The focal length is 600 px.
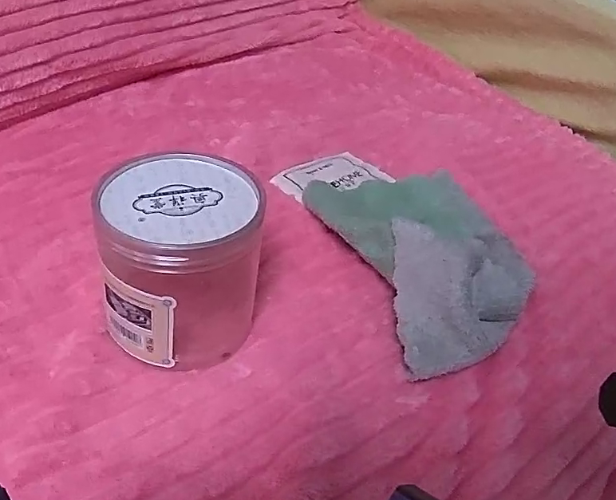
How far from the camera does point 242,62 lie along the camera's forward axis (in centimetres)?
62.9

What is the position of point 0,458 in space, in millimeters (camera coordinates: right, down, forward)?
(-147, 98, 247)

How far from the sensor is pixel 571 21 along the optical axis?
1.850ft

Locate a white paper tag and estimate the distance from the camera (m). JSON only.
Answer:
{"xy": [333, 172], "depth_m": 0.467}

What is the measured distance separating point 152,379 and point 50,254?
0.419 ft

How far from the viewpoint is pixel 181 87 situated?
1.869 feet

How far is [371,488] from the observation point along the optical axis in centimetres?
26.4

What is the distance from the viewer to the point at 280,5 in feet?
2.23

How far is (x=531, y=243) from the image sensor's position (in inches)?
16.68

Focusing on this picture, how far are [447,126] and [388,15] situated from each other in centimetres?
27.8

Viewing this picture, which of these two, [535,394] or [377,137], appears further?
[377,137]

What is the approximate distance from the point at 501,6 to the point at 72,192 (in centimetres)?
50.8

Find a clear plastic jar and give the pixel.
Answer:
(179, 278)

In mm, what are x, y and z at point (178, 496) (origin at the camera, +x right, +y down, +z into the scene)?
(-57, 111, 249)

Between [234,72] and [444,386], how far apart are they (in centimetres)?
41.7

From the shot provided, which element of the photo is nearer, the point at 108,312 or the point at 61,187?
the point at 108,312

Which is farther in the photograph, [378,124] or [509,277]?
[378,124]

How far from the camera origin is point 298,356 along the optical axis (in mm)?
323

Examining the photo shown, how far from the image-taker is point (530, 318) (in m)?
0.36
